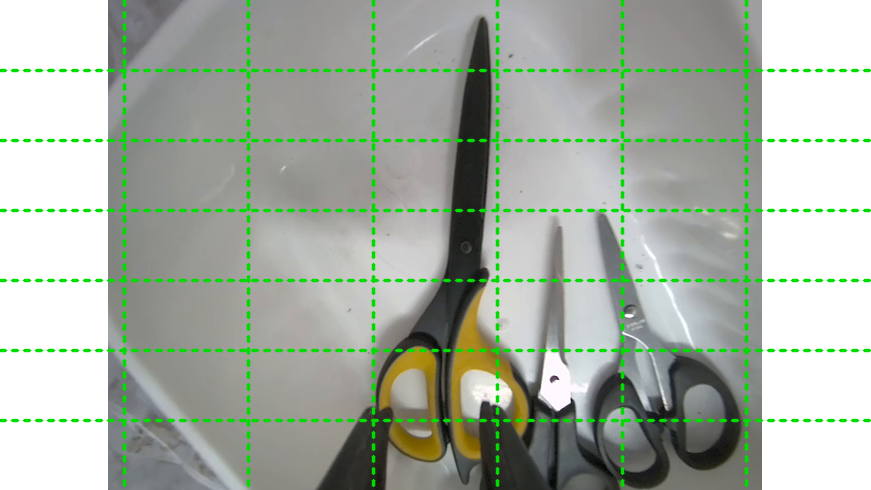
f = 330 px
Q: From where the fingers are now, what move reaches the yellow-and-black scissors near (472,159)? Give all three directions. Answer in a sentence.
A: The TCP reaches the yellow-and-black scissors near (472,159) after a tool-frame translation of 0.013 metres to the right, 0.055 metres up and 0.062 metres forward.
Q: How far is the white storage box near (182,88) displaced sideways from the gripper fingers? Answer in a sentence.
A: To be in line with the white storage box near (182,88), the fingertips should slide 0.061 metres to the left.
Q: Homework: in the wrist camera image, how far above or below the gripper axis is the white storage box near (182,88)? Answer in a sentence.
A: In the tool frame, the up-or-down offset from the tool line to the white storage box near (182,88) is 0.081 metres up.
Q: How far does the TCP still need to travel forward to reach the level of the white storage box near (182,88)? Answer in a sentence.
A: In the gripper's forward direction, the gap from the tips to the white storage box near (182,88) measures 0.023 metres.
